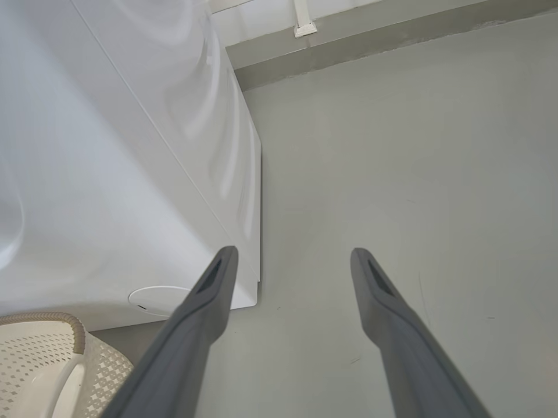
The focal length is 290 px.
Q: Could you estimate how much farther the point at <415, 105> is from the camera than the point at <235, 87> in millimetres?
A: 87 mm
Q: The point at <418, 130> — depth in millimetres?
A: 594 mm
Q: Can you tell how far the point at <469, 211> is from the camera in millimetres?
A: 438 mm
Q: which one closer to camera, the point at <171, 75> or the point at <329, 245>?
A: the point at <171, 75>
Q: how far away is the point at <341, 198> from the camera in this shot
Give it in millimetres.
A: 530 mm
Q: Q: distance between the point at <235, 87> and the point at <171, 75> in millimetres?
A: 286 mm
